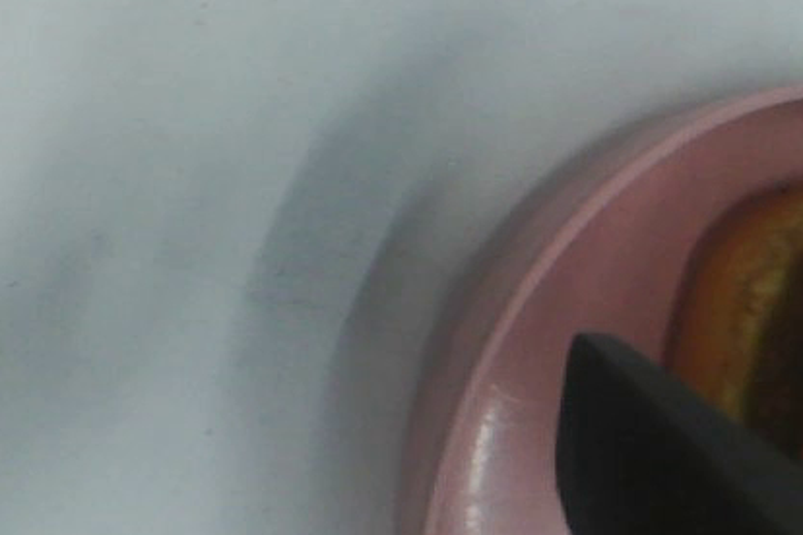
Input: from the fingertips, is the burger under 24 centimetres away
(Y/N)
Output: Y
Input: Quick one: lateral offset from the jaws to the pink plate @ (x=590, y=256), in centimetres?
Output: 7.1 to the right
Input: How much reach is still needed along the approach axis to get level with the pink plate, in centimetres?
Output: 8.9
